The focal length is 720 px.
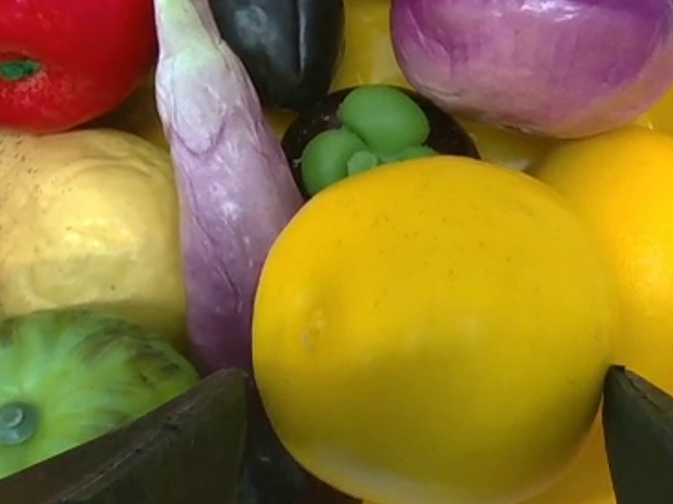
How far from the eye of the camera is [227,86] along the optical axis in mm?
167

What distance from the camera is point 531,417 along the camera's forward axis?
0.126 m

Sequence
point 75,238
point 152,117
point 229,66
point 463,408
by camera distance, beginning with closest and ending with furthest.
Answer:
point 463,408
point 229,66
point 75,238
point 152,117

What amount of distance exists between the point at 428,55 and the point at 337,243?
0.207ft

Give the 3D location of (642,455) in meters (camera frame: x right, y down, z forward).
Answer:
(0.052, 0.035, 0.115)

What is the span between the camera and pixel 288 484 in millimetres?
188

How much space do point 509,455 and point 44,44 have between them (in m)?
0.143

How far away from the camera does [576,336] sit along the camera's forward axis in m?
0.130

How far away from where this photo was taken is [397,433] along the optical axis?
0.126 metres

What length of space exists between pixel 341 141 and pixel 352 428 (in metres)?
0.091

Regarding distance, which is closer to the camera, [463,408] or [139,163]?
[463,408]

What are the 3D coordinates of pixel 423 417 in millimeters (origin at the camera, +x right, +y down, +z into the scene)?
(15, 29, 124)

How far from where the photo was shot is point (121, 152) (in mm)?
204

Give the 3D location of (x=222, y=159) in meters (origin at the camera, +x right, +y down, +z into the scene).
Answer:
(-0.025, -0.021, 0.168)

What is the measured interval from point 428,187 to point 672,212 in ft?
0.273

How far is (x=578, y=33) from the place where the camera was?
160mm

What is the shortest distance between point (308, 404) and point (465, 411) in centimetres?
2.9

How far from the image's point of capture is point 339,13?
0.699 feet

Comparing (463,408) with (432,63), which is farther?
(432,63)

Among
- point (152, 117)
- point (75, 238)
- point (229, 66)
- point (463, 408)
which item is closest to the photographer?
point (463, 408)

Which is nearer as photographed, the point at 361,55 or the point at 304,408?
the point at 304,408

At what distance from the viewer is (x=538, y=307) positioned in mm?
127

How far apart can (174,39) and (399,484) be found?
0.109 meters
